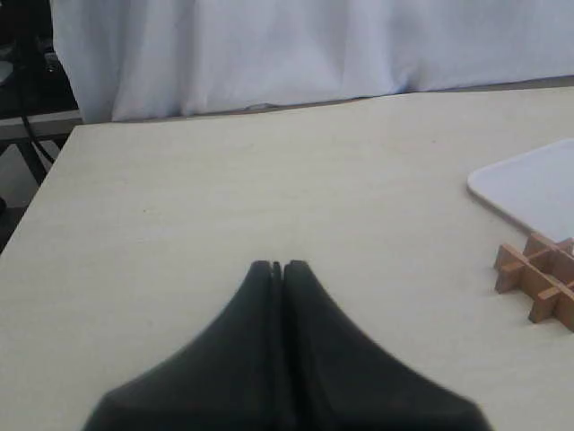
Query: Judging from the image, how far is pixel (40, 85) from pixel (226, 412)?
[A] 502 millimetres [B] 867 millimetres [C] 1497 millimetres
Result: [B] 867 millimetres
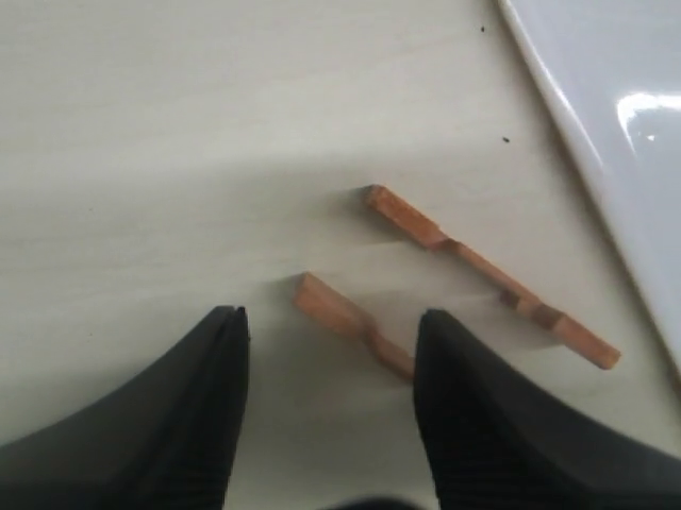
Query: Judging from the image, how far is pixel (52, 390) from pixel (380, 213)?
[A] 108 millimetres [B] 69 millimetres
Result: [A] 108 millimetres
